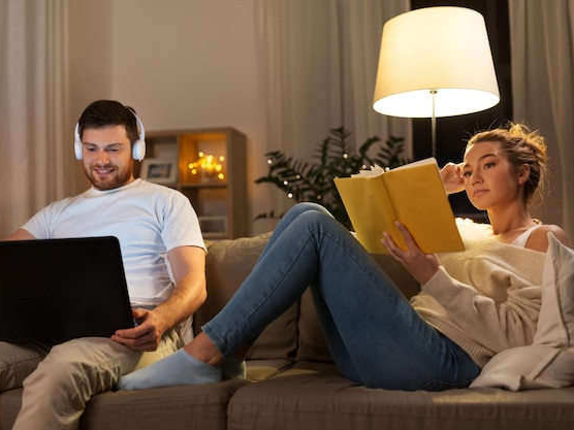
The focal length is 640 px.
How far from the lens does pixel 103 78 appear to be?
13.5ft

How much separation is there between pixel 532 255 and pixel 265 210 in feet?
8.69

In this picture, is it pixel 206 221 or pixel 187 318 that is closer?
pixel 187 318

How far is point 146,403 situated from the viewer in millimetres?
1340

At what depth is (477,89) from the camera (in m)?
2.20

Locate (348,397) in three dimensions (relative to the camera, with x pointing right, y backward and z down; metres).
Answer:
(0.12, -1.27, 0.37)

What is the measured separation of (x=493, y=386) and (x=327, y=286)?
0.38 meters

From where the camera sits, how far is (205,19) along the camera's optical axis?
4.04 meters

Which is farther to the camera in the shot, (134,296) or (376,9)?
(376,9)

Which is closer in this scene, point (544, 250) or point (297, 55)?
point (544, 250)

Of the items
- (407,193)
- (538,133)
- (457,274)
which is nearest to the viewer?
(407,193)

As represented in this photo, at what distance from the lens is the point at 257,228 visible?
3.99m

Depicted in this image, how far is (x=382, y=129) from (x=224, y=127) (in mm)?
922

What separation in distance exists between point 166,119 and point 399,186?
302 cm

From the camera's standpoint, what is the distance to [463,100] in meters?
2.49

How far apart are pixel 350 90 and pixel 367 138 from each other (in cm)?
33

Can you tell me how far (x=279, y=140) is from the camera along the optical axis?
386 centimetres

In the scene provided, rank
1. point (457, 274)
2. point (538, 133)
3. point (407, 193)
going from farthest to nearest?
point (538, 133), point (457, 274), point (407, 193)

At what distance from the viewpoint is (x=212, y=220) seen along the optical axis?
12.6 feet

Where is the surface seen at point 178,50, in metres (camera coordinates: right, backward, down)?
(-0.70, -4.08, -1.06)

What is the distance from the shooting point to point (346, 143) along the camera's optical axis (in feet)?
12.4

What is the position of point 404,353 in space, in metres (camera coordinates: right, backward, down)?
(0.24, -1.30, 0.28)

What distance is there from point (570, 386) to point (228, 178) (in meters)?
2.66
